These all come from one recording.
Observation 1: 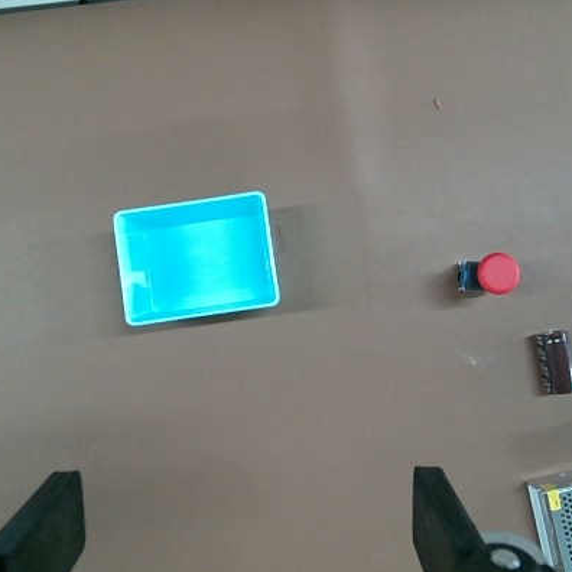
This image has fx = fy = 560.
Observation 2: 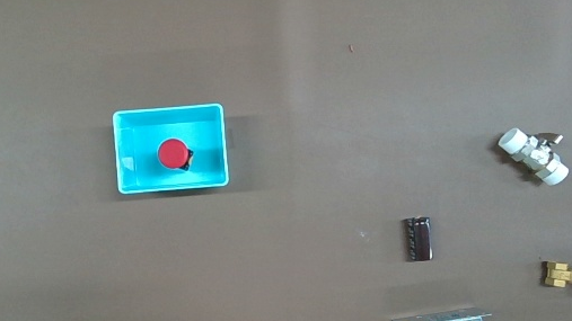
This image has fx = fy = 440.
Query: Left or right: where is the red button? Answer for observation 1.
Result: Right
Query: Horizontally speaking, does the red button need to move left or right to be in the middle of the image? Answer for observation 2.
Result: Right
